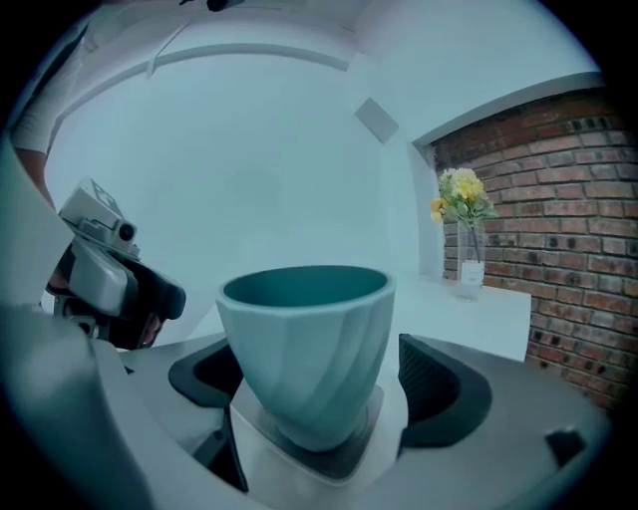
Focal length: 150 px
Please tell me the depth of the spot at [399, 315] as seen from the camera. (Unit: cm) 27.4cm
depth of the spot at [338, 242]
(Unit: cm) 62.1cm
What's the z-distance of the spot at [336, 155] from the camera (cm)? 59.7cm
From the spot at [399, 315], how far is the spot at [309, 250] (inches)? 15.5in
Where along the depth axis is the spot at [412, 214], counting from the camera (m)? 0.601m
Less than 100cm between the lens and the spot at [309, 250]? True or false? true
